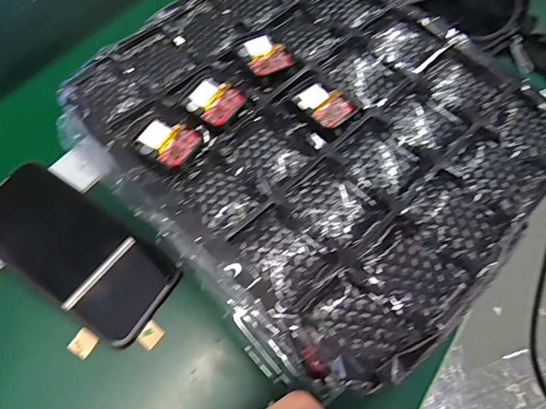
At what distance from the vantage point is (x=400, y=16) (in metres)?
0.350

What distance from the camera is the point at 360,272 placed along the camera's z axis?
0.816 feet

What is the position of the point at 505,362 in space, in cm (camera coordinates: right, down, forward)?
(53.0, 36.9, 106.3)

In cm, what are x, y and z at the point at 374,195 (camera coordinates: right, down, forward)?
(6.2, -0.6, 27.8)

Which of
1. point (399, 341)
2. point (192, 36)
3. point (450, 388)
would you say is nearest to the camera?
point (399, 341)

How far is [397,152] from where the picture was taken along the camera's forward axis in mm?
300

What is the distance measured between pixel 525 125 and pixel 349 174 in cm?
13.8

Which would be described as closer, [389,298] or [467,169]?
[389,298]

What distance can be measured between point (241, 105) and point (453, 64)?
0.170 meters

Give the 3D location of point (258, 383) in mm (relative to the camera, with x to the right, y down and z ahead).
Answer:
(-11, 124, 289)

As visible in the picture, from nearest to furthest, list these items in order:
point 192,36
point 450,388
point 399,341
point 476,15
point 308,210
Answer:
point 399,341 → point 308,210 → point 192,36 → point 476,15 → point 450,388

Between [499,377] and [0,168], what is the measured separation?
3.682 ft

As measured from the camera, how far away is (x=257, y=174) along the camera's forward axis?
0.272 meters

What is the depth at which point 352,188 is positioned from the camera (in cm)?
28.0

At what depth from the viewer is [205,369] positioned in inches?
11.34

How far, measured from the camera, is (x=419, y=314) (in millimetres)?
244

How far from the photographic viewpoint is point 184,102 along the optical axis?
0.936 feet

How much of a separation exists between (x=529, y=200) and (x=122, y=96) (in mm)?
278

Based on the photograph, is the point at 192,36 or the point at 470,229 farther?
the point at 192,36

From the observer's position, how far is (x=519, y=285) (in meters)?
1.058

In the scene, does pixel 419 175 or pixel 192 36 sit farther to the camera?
pixel 192 36

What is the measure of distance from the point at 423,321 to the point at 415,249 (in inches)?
1.66

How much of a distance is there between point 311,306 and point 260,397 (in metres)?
0.096
